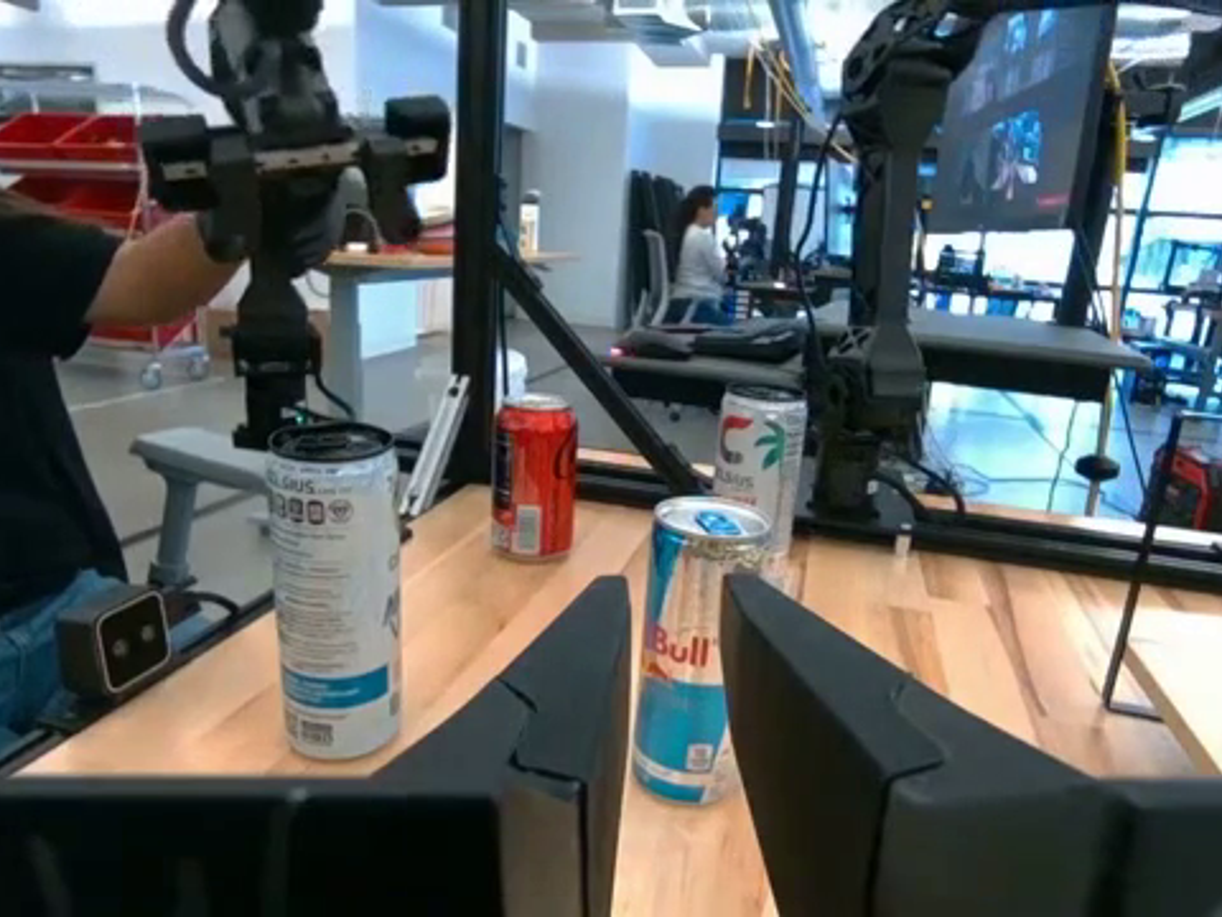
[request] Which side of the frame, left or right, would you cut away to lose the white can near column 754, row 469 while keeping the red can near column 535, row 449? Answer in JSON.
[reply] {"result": "right"}
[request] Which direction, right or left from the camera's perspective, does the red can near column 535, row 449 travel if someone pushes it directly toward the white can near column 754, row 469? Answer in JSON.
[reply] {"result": "right"}
